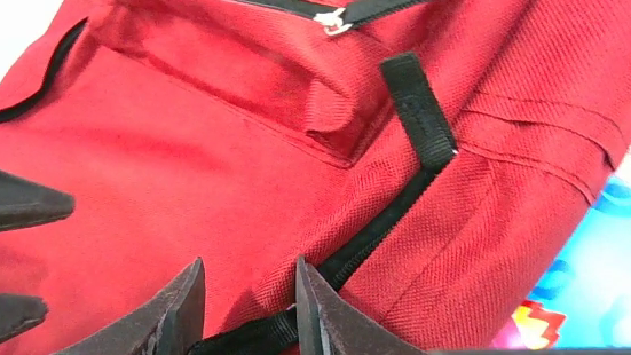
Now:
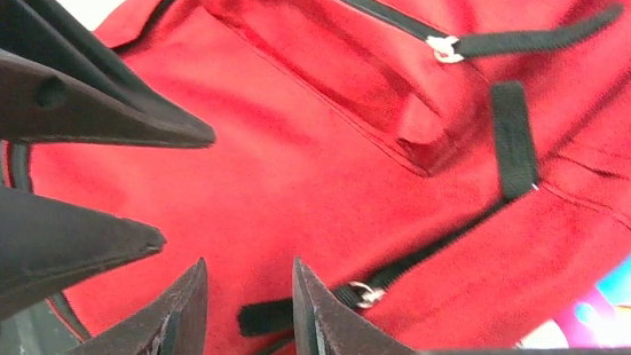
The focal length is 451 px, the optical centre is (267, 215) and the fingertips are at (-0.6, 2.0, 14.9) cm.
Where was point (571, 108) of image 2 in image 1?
[472, 56]
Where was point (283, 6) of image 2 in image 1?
[175, 22]
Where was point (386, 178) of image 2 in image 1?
[312, 179]
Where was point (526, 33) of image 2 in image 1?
out of view
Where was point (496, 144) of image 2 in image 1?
[403, 121]
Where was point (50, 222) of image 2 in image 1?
out of view
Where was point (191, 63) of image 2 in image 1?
[101, 105]
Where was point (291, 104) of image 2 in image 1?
[205, 124]
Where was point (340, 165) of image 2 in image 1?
[264, 177]
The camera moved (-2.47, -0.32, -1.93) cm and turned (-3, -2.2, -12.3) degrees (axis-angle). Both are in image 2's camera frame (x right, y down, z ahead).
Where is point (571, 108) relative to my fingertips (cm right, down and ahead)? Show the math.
Match in image 1: (472, 56)
Lens distortion: small
Without the rotation = (472, 56) rotated by (3, 2.2, 12.3) degrees = (530, 77)
Disparity in x = 530 - 571 = -41 px
Pixels from centre = 530 - 267 = 263 px
Depth = (focal length * move right - pixels from centre * move ahead) / disparity = (451 * (-2.47) - 263 * (-1.93)) / (-41) = (-1113.97 - (-507.59)) / (-41) = -606.38 / (-41) = 14.8 cm
Right of the camera = (x - centre x) * depth / focal length = (571 - 267) * 14.8 / 451 = 10.0 cm
Down from the camera = (y - centre y) * depth / focal length = (108 - 215) * 14.8 / 451 = -3.5 cm
Offset = (right, down, depth) - fingertips = (10.0, -3.5, 14.8) - (-0.6, 2.0, 14.9) = (10.6, -5.5, -0.1) cm
Between the fingers? no
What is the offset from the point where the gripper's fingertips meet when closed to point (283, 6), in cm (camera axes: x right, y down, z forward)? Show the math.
Match in image 1: (175, 22)
Lens distortion: small
Without the rotation = (175, 22) rotated by (3, 2.2, 12.3) degrees = (237, -19)
Disparity in x = 237 - 283 = -46 px
Pixels from centre = 237 - 267 = -30 px
Depth = (focal length * move right - pixels from centre * move ahead) / disparity = (451 * (-2.47) - (-30) * (-1.93)) / (-46) = (-1113.97 - 57.9) / (-46) = -1171.87 / (-46) = 25.5 cm
Right of the camera = (x - centre x) * depth / focal length = (283 - 267) * 25.5 / 451 = 0.9 cm
Down from the camera = (y - centre y) * depth / focal length = (6 - 215) * 25.5 / 451 = -11.8 cm
Offset = (right, down, depth) - fingertips = (0.9, -11.8, 25.5) - (-0.6, 2.0, 14.9) = (1.5, -13.8, 10.6) cm
Between the fingers? no
